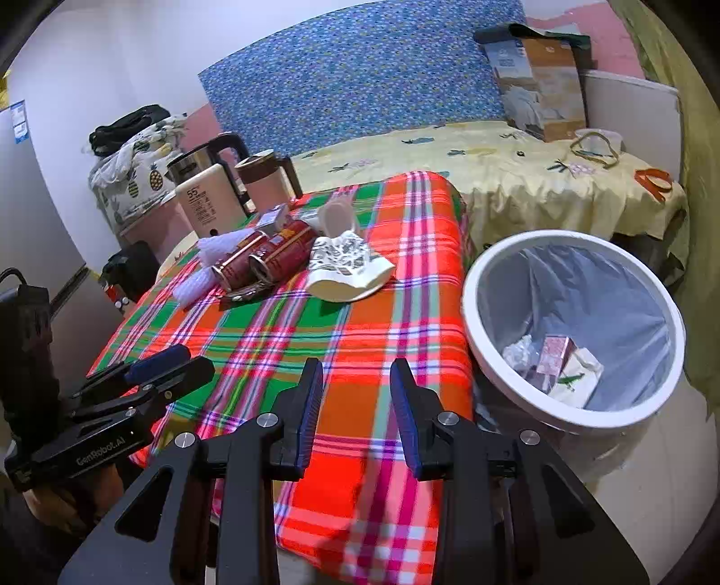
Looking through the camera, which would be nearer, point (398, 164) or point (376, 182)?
point (376, 182)

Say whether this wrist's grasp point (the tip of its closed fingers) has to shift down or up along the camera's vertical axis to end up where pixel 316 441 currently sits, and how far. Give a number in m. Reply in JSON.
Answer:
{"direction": "down", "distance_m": 0.061}

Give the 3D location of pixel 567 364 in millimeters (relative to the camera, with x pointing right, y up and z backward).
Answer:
(243, -75, -236)

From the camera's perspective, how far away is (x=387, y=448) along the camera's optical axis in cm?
15.5

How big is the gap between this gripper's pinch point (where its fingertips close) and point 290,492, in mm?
99

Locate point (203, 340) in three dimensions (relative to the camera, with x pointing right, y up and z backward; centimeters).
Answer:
(-17.7, -5.0, -29.1)

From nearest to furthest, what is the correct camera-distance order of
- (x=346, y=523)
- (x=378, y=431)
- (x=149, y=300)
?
1. (x=346, y=523)
2. (x=378, y=431)
3. (x=149, y=300)

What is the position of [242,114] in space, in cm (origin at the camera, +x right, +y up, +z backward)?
(-65.0, 109.7, -128.0)

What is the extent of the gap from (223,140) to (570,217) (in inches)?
33.15

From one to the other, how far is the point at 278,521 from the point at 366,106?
161.4 cm

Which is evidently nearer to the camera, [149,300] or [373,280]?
[373,280]

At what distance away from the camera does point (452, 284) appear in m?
0.249

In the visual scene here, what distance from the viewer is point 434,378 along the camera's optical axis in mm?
183

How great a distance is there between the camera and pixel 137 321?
39.0 centimetres

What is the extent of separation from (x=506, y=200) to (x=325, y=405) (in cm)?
61.3

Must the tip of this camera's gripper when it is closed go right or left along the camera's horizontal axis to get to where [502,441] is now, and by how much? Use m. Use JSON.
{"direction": "right", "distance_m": 0.045}

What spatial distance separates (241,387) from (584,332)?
39.7 centimetres

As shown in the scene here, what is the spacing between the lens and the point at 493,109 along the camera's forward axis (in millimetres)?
1107

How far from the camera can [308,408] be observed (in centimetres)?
8.6

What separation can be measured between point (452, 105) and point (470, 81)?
191mm

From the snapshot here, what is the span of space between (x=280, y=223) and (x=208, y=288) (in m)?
0.146

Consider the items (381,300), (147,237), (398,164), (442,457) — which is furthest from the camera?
(147,237)

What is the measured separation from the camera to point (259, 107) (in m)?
1.257

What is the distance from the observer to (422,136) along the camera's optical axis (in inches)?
45.72

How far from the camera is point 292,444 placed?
7.1cm

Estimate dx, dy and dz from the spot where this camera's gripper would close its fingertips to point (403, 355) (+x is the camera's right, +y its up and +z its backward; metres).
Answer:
(0.039, -0.007, -0.077)
